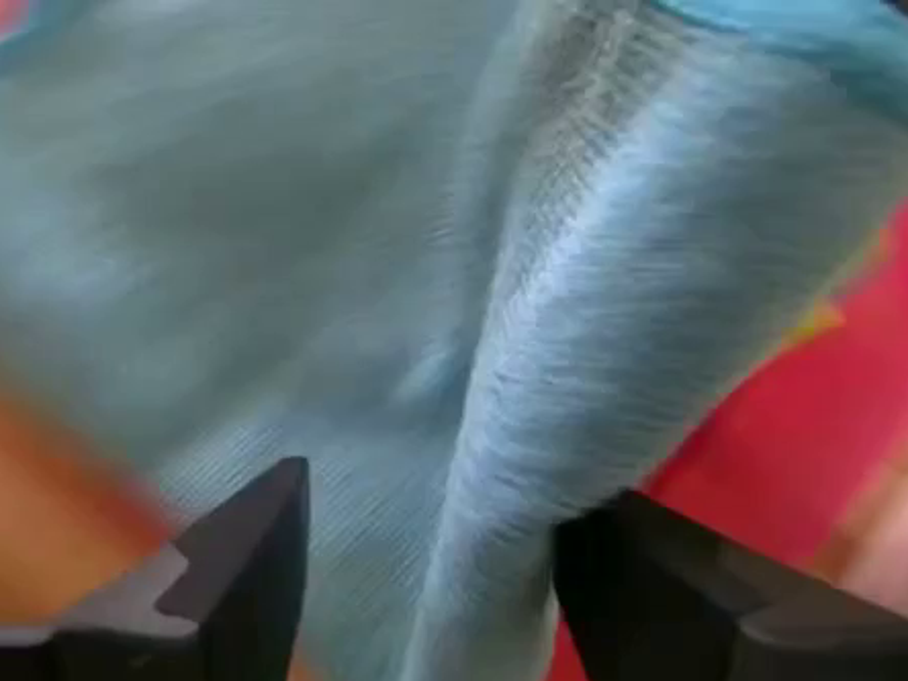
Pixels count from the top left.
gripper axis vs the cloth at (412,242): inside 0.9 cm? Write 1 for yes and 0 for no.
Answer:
0
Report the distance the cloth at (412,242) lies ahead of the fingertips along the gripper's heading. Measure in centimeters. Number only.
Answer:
11.6
